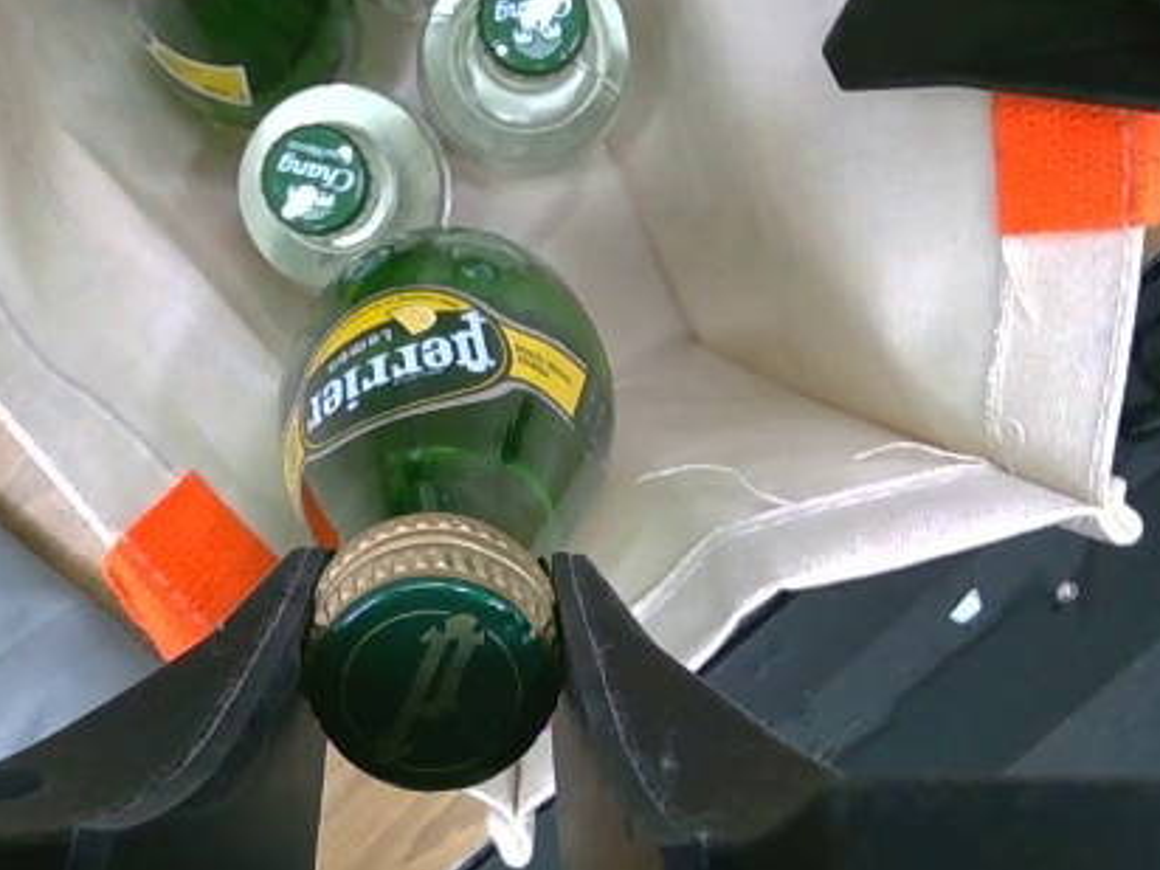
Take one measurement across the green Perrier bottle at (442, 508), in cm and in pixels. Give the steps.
Real span ≈ 4.5 cm
Edge pixels: (289, 478), (566, 533)
Span in pixels = sqrt((566 - 289)^2 + (533 - 478)^2) = 282 px
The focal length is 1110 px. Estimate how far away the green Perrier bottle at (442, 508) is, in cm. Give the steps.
Depth = focal length * real span / span in pixels = 1110 * 4.5 / 282 = 17.7 cm
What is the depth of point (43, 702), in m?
0.433
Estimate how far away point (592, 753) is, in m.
0.081
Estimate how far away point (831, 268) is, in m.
0.283
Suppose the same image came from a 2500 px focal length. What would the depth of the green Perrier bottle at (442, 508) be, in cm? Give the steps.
Depth = focal length * real span / span in pixels = 2500 * 4.5 / 282 = 39.9 cm
